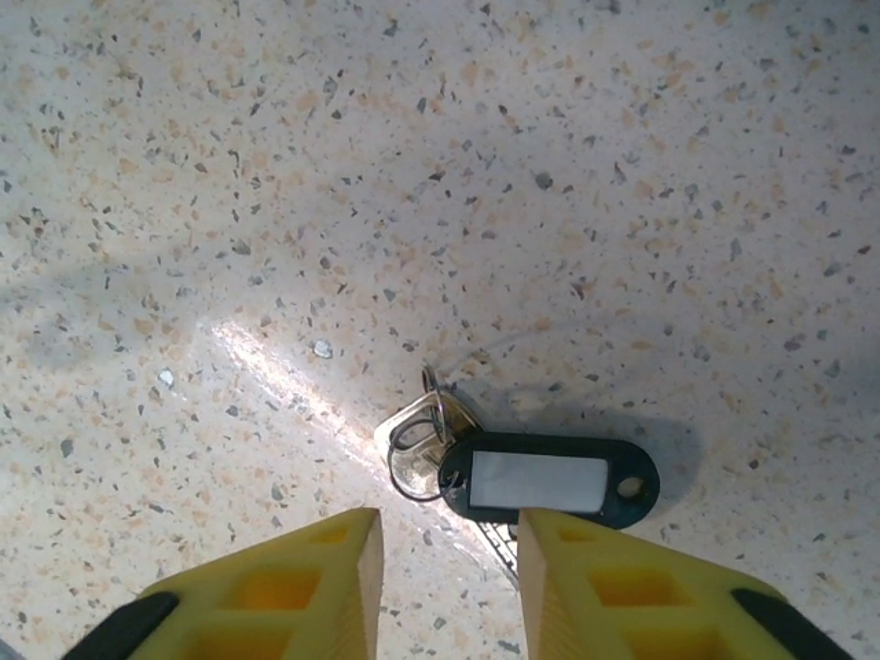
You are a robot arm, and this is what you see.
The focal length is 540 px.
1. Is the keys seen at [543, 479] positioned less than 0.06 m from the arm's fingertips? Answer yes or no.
yes
